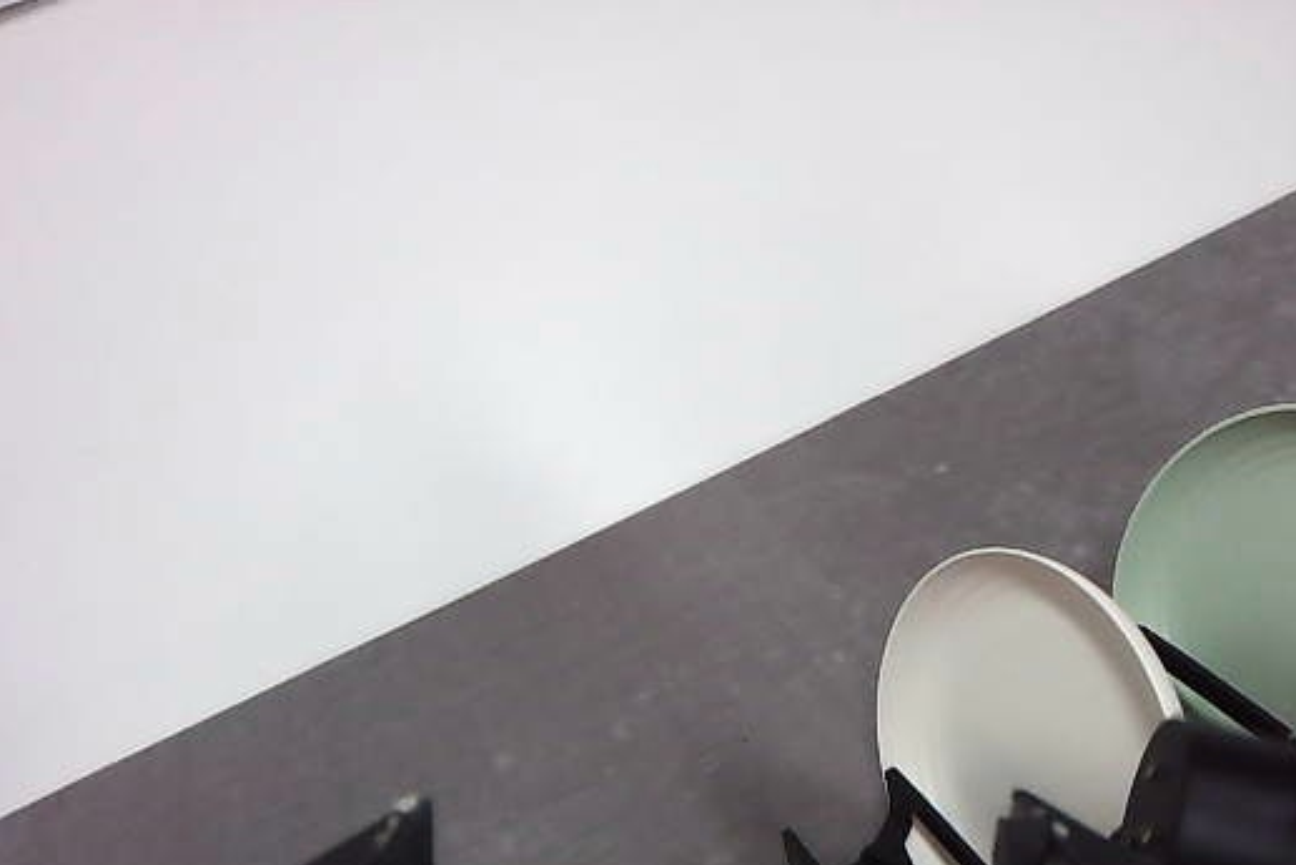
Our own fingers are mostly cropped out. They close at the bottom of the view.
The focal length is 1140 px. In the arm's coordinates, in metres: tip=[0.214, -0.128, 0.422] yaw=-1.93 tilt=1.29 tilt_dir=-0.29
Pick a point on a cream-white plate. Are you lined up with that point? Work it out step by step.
Cream-white plate: at (1013, 690)
Going straight down, the gripper lands: below the image
Offset right in the image ~ 0.079 m
Offset up in the image ~ 0.322 m
Image right, in the arm's axes = (cos(yaw), sin(yaw)) = (cos(-1.93), sin(-1.93)) = (-0.352, -0.936)
Image up, in the arm's axes = (-sin(yaw), cos(yaw)) = (0.936, -0.352)
Move = offset right * image right + offset up * image up = 0.079 * (-0.352, -0.936) + 0.322 * (0.936, -0.352) = (0.274, -0.187) m
New position = tip + move = (0.214, -0.128) + (0.274, -0.187) = (0.488, -0.315) m
Length of the move = sqrt(0.274**2 + (-0.187)**2) = 0.332 m
Lined up (within 0.02 m)? 0.332 >= 0.02, so no
